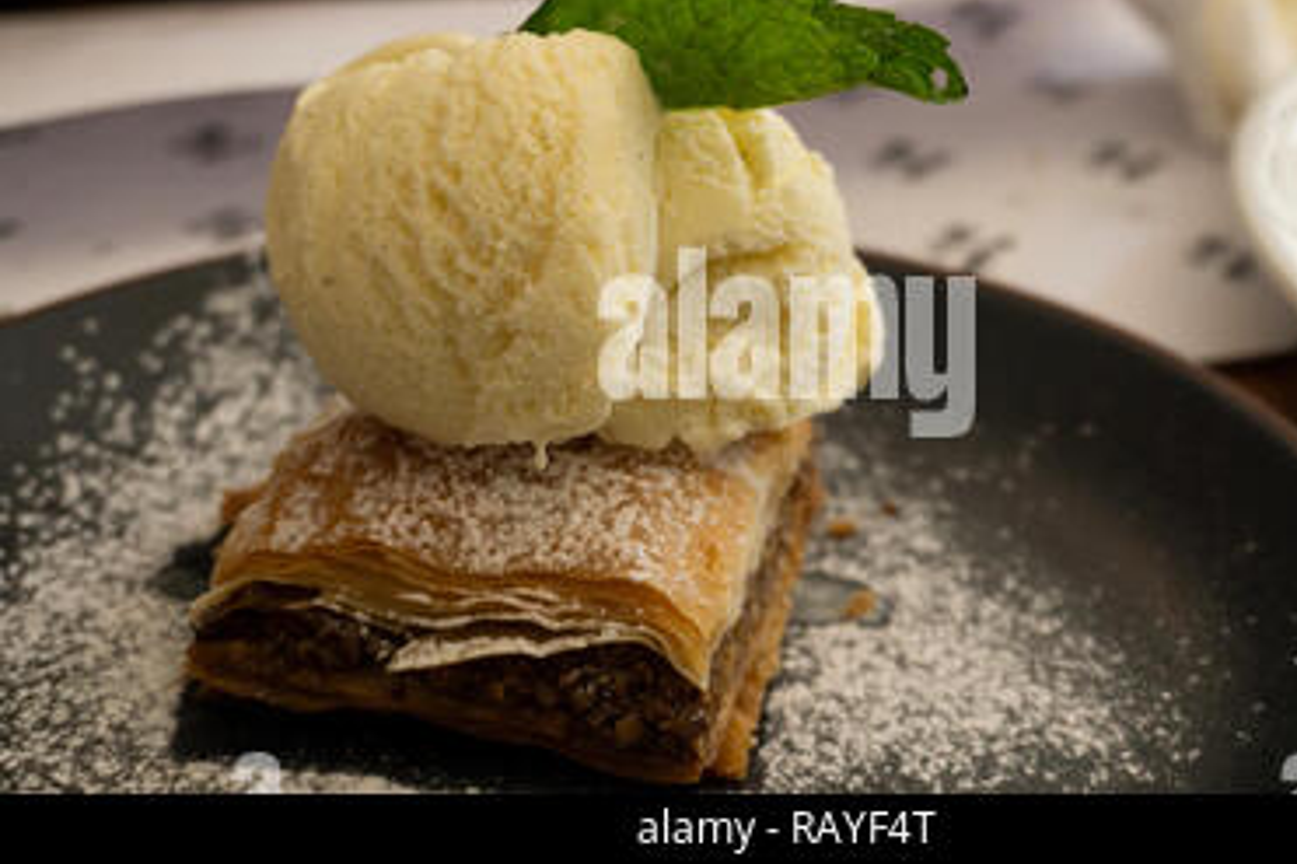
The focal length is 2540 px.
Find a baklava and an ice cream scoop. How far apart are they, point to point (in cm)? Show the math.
Baklava: at (519, 592), depth ~ 32.1 cm
Ice cream scoop: at (533, 236), depth ~ 32.4 cm
Gap in the image plane ~ 4.5 cm
Depth gap = 32.4 - 32.1 = 0.3 cm
Total distance = sqrt(gap in the image plane**2 + depth gap**2) = sqrt(4.5**2 + 0.3**2) = 4.5 cm
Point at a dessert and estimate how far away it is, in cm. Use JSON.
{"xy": [512, 393], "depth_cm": 32.8}
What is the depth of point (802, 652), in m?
0.347
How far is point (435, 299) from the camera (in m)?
0.328
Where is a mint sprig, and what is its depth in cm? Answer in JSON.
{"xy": [746, 36], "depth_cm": 33.2}
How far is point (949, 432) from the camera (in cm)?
38.7
